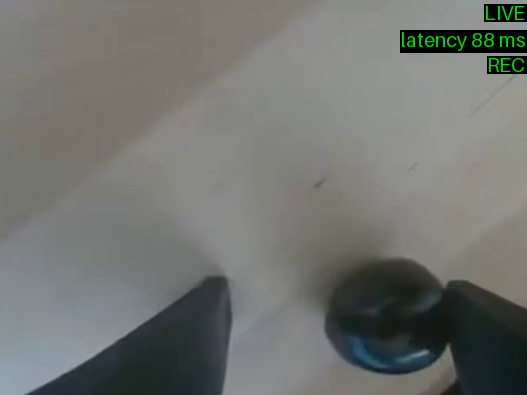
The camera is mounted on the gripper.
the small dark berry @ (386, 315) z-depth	0.09 m
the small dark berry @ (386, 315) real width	0.02 m
